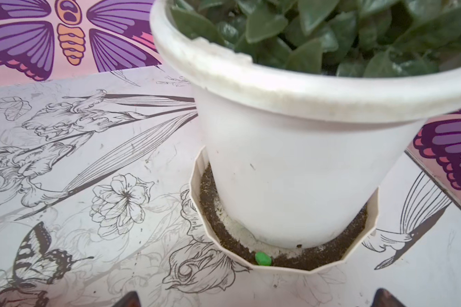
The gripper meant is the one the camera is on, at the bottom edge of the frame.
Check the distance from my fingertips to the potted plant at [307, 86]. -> 8.0 centimetres.
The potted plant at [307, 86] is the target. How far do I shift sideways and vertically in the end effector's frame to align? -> 1.5 centimetres right; 7.8 centimetres up.
